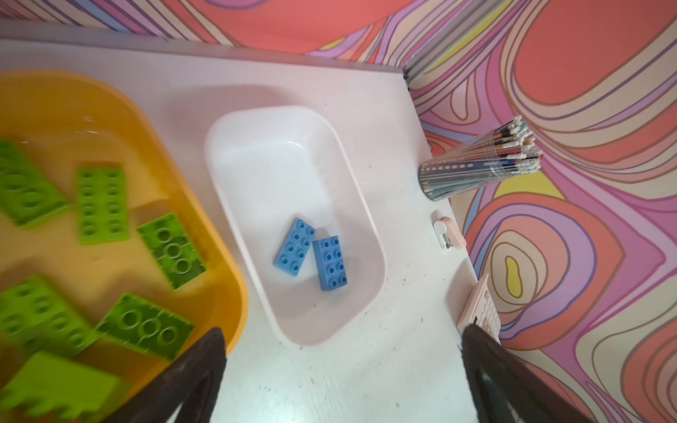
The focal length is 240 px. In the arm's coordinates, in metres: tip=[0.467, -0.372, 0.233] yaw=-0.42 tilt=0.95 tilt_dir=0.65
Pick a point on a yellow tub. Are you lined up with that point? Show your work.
Yellow tub: at (74, 122)
Spot straight below the gripper: (246, 318)
Gap right in the picture ≈ -0.156 m
Gap up in the picture ≈ 0.155 m
Picture right, in the arm's axes = (cos(yaw), sin(yaw)) = (cos(-0.42), sin(-0.42)) = (0.913, -0.408)
Picture up, in the arm's axes = (-sin(yaw), cos(yaw)) = (0.408, 0.913)
Move = gap right × picture right + gap up × picture up = -0.156 × (0.913, -0.408) + 0.155 × (0.408, 0.913) = (-0.079, 0.205) m
Goal = tip + move = (0.467, -0.372) + (-0.079, 0.205) = (0.388, -0.167) m
Length of the move = √((-0.079)² + 0.205²) = 0.220 m
Lined up (within 0.02 m)? 0.220 ≥ 0.02, so no
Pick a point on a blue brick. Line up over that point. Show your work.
Blue brick: at (292, 254)
Spot straight below the gripper: (246, 318)
Gap right in the picture ≈ 0.061 m
Gap up in the picture ≈ 0.063 m
Picture right, in the arm's axes = (cos(yaw), sin(yaw)) = (cos(-0.42), sin(-0.42)) = (0.913, -0.408)
Picture up, in the arm's axes = (-sin(yaw), cos(yaw)) = (0.408, 0.913)
Move = gap right × picture right + gap up × picture up = 0.061 × (0.913, -0.408) + 0.063 × (0.408, 0.913) = (0.081, 0.033) m
Goal = tip + move = (0.467, -0.372) + (0.081, 0.033) = (0.548, -0.339) m
Length of the move = √(0.081² + 0.033²) = 0.087 m
Lined up before the move (within 0.02 m)? 0.087 ≥ 0.02, so no
